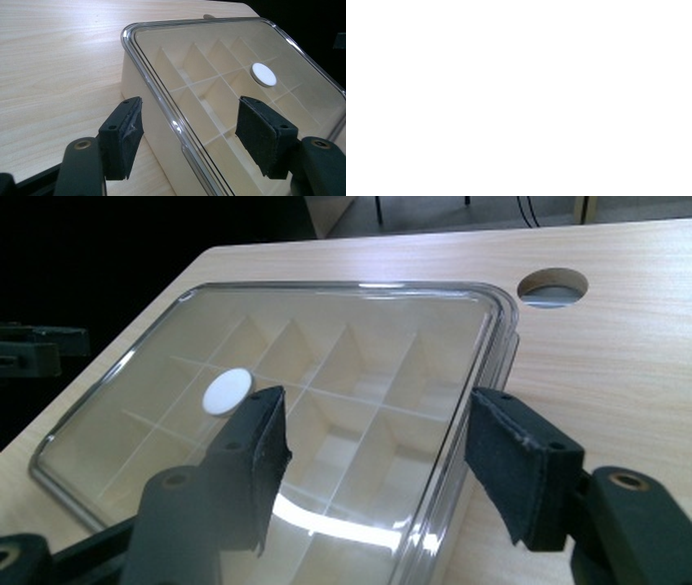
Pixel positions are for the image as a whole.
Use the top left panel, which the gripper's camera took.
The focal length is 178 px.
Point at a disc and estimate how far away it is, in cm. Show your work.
Position in the image: (263, 74)
Opposite edges: (252, 64), (274, 86)
Size in pixels = √((274 - 252)² + (86 - 64)²) = 31 px
Real size ≈ 3.6 cm
Distance from the camera = focal length × real size / size in pixels = 178 × 3.6 / 31 = 20.7 cm
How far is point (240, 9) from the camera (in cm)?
53.8
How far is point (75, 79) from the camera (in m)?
0.211
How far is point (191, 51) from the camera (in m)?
0.260
